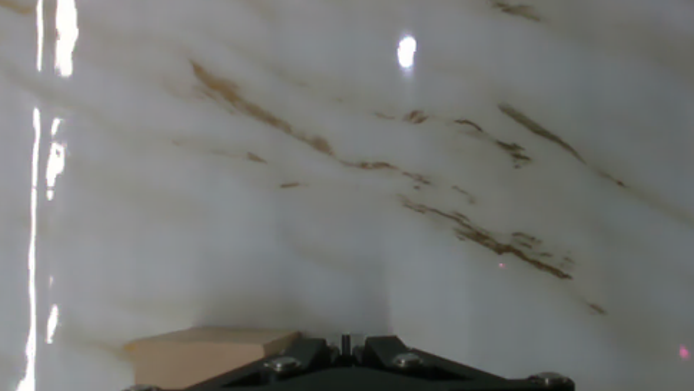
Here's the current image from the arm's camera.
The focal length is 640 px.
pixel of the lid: no lid in this image
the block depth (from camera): 0.265 m
